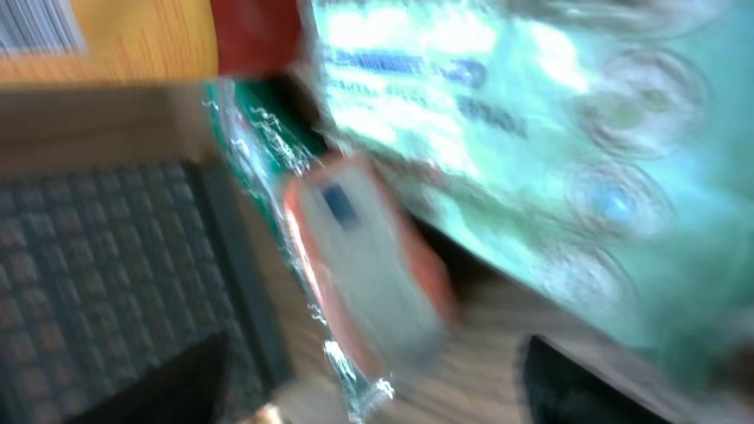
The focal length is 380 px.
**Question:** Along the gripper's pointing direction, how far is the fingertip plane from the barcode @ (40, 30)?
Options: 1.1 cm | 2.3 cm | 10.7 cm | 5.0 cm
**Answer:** 5.0 cm

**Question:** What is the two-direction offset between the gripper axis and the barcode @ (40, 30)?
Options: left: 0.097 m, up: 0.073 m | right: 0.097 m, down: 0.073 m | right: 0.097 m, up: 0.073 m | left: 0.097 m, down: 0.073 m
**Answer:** left: 0.097 m, up: 0.073 m

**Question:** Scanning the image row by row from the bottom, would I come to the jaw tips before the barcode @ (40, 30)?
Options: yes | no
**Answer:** yes

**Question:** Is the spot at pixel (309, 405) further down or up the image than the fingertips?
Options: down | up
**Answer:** down

